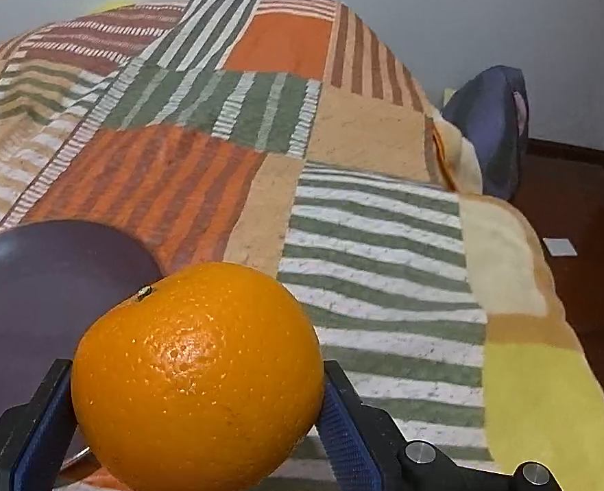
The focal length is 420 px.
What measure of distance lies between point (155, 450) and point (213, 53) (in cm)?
48.8

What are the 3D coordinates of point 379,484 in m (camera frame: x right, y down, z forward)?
(0.017, 0.044, 0.071)

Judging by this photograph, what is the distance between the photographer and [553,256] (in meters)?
1.194

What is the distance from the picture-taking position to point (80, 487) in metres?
0.143

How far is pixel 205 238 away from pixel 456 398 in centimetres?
17.9

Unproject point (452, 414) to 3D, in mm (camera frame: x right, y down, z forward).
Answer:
(81, 83, 196)

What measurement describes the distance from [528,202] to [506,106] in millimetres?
378

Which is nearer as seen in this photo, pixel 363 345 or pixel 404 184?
pixel 363 345

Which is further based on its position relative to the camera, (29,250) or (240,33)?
(240,33)

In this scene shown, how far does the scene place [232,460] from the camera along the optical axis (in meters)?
0.082

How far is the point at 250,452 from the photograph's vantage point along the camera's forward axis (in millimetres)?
84

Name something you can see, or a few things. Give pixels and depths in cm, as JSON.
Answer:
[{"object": "orange", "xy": [198, 382], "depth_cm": 8.2}, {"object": "striped blanket", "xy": [376, 235], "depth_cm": 28.2}]

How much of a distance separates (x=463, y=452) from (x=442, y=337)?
0.213 ft

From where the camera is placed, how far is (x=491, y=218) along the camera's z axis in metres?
0.319

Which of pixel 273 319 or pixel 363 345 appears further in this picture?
pixel 363 345

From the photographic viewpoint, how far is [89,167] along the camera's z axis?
1.035 feet

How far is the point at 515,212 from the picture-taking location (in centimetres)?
34.3

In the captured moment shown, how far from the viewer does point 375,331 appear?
22.2 cm
